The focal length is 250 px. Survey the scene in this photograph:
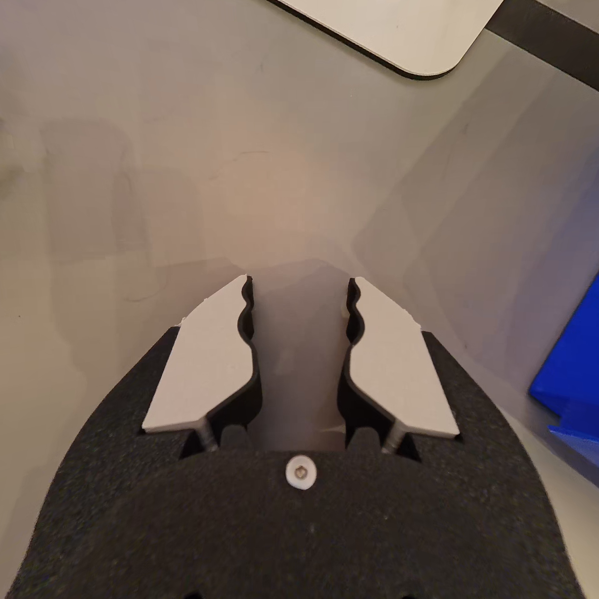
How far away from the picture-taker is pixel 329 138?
164 mm

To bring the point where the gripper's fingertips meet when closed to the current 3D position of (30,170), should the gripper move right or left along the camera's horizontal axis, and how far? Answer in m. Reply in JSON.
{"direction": "left", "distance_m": 0.168}

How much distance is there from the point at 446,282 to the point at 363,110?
0.13 meters

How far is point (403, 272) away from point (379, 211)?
41 millimetres

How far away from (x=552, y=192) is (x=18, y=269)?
1.070 feet

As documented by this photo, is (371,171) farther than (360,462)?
Yes

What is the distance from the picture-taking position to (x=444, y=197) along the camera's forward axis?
6.20 inches

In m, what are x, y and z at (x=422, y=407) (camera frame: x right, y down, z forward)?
(0.032, 0.028, 0.065)

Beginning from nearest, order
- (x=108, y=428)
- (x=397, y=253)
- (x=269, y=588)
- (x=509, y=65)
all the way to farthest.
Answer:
(x=269, y=588)
(x=108, y=428)
(x=397, y=253)
(x=509, y=65)

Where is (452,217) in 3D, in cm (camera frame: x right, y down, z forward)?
(9.5, -5.0, 15.5)

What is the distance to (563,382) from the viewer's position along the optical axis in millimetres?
119

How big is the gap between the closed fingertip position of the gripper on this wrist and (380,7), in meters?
0.21

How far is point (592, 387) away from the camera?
0.346ft

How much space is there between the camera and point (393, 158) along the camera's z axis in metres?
0.16

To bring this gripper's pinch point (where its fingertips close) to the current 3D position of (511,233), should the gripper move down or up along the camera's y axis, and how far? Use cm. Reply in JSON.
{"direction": "up", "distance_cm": 3.0}

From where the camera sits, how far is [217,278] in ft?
0.48

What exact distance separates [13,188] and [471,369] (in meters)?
0.29

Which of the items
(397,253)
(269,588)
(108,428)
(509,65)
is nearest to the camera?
(269,588)

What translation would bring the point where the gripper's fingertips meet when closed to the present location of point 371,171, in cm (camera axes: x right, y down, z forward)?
(4.5, -7.1, 1.7)

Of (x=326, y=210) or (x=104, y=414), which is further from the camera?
(x=326, y=210)

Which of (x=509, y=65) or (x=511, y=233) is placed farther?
(x=509, y=65)

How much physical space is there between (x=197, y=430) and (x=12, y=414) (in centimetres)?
14.5

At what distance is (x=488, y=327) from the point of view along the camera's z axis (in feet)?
0.47

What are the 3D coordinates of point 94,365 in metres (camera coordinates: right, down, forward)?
(-0.110, 0.036, 0.135)

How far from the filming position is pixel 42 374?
13.4 cm

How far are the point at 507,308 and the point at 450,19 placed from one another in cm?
20.8

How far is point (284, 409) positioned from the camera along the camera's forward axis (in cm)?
13.3
